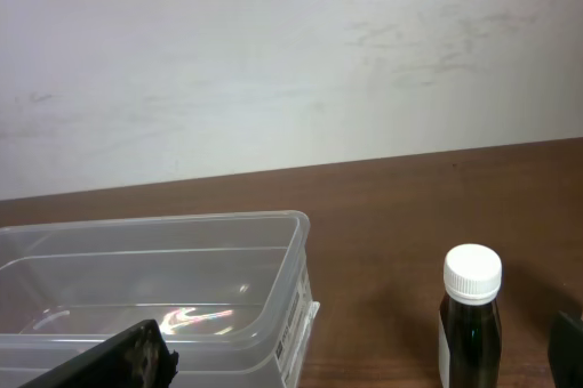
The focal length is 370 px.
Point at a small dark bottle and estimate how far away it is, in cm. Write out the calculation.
Location: (470, 329)
Opposite edges: (439, 327), (500, 327)
Apparent span = 500 − 439 = 61 px
Physical span ≈ 3.3 cm
Depth = focal length × physical span / apparent span = 370 × 3.3 / 61 = 20.0 cm
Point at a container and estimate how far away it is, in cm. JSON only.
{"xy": [202, 273], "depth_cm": 34.5}
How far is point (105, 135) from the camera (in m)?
0.638
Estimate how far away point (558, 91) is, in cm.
55.7
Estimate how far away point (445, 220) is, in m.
0.439
